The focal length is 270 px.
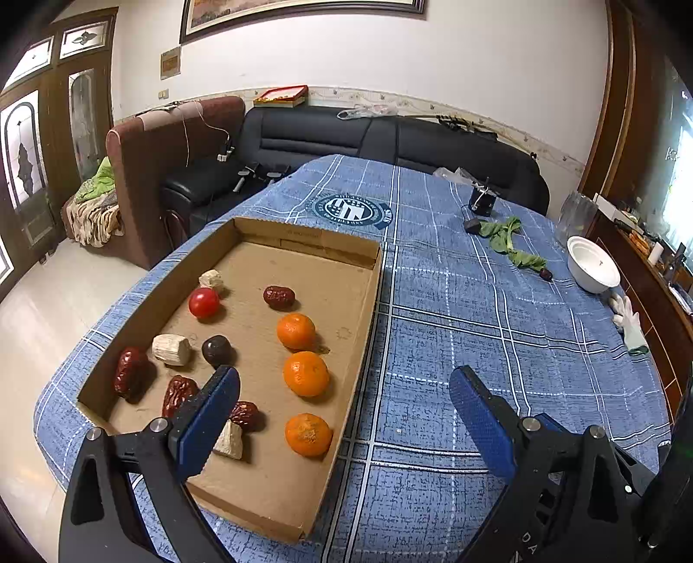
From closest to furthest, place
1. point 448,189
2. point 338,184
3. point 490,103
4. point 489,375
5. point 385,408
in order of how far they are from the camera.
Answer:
point 385,408, point 489,375, point 338,184, point 448,189, point 490,103

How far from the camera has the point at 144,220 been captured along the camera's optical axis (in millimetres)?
1133

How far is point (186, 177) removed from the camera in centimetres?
114.4

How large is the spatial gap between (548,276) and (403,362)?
339 millimetres

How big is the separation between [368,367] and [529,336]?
218 mm

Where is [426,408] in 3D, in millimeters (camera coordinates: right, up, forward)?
(69, -100, 204)

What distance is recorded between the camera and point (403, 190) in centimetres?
56.5

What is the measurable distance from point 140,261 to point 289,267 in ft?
5.149

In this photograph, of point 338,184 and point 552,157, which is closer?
point 338,184

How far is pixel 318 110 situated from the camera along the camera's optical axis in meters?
1.263

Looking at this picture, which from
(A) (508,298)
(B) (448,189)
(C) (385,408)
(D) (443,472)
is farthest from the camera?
(B) (448,189)

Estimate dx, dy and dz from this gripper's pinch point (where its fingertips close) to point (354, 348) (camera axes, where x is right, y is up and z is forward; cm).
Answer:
(0.9, -1.7, 10.7)

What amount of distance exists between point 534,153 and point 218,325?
1.588 m

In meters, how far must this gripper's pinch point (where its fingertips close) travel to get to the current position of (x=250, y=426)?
0.105

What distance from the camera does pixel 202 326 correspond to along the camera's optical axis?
23.5 centimetres

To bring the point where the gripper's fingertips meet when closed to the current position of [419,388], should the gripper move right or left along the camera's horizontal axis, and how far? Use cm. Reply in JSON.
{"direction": "right", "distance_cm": 6.6}

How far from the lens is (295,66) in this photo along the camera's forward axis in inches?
48.79

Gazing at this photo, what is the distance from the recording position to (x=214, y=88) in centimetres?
142.3

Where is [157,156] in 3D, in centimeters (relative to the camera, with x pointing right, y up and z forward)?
(-99.6, 71.5, 102.1)

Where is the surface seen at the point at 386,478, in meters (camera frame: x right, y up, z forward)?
(0.030, -0.136, 0.157)

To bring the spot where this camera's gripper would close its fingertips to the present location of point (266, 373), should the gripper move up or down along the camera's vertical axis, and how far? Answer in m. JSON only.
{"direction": "down", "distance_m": 0.034}

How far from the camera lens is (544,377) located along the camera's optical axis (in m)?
0.230

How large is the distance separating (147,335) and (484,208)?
0.629 metres

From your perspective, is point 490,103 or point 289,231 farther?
point 490,103

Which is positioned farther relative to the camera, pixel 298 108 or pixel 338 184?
pixel 298 108

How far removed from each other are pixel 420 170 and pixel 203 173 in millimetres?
1154

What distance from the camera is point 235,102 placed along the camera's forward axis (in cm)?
137.7
